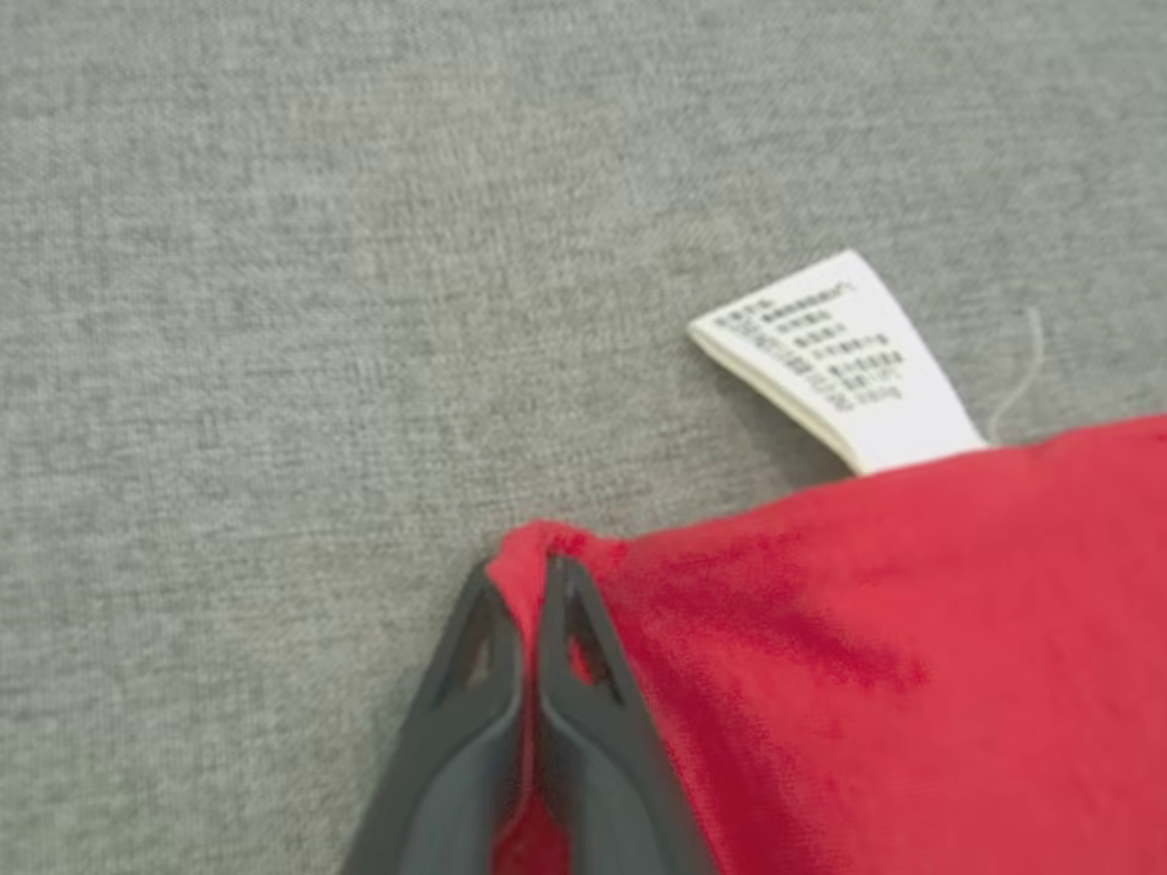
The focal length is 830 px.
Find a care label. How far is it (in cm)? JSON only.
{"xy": [842, 363], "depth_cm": 9.7}
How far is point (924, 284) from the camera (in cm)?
10.6
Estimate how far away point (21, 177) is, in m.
0.099
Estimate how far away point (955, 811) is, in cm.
8.6
